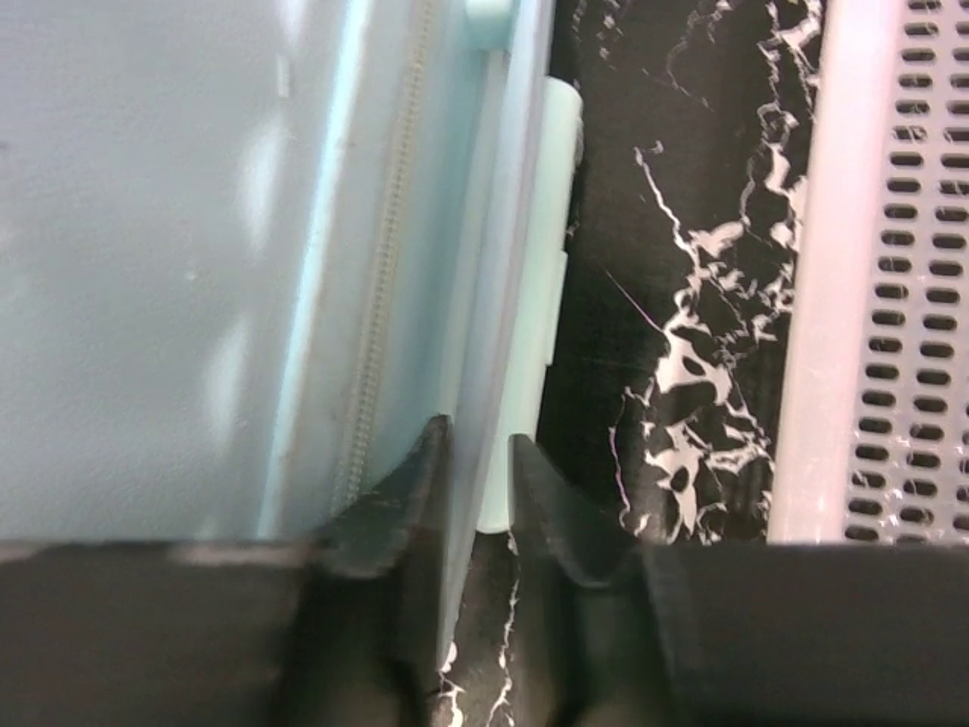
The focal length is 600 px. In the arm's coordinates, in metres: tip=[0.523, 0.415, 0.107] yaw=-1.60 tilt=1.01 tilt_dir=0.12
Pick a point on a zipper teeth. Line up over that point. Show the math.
Zipper teeth: pixel (365, 394)
Where the gripper would land: (483, 447)
Offset right in the picture ≈ -0.013 m
Offset up in the picture ≈ 0.010 m
Picture right, in the arm's axes = (cos(yaw), sin(yaw)) = (cos(-1.60), sin(-1.60)) = (-0.029, -1.000)
Picture up, in the arm's axes = (-sin(yaw), cos(yaw)) = (1.000, -0.029)
Move = offset right × picture right + offset up × picture up = -0.013 × (-0.029, -1.000) + 0.010 × (1.000, -0.029) = (0.010, 0.013) m
Goal = tip + move = (0.523, 0.415) + (0.010, 0.013) = (0.533, 0.428) m
Length of the move = √(0.010² + 0.013²) = 0.016 m
Lined up before the move (within 0.02 m)? 0.016 < 0.02, so yes
